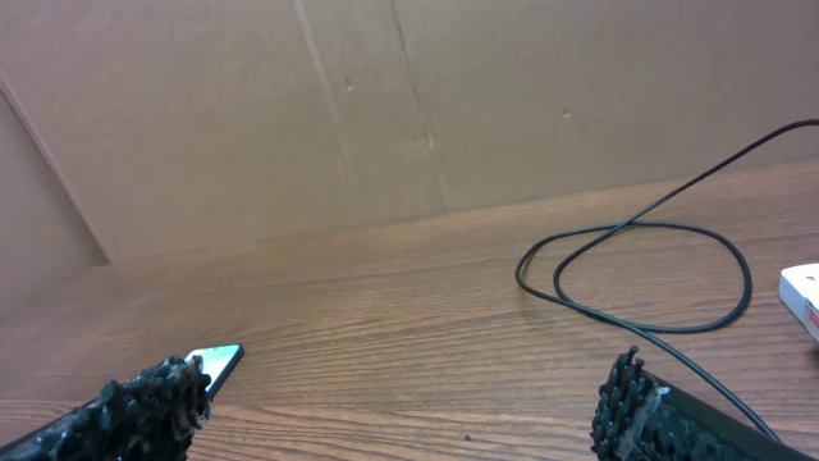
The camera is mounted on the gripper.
[request] If a bug swapped left and right in a detector, which object would it wrongly call the right one, the phone at (223, 356) or the white plug at (800, 277)?
[reply] The phone.
[request] Working up from the photo's lower edge, would the white plug at (800, 277) be met later than the phone at (223, 356)?
[reply] Yes.
[request] If someone said the white plug at (800, 277) is to the right of the phone at (223, 356) in this photo, would they be wrong?
[reply] No.
